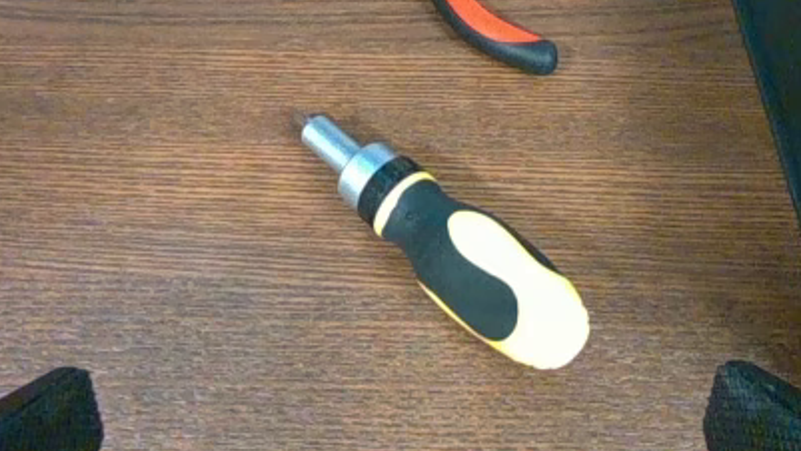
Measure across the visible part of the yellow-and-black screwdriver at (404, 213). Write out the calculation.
True size: about 11.3 cm
Opposite edges: (301, 133), (581, 350)
Apparent size = sqrt((581 - 301)^2 + (350 - 133)^2) = 354 px
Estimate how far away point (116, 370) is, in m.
0.194
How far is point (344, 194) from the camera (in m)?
0.205
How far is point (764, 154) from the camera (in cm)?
22.4
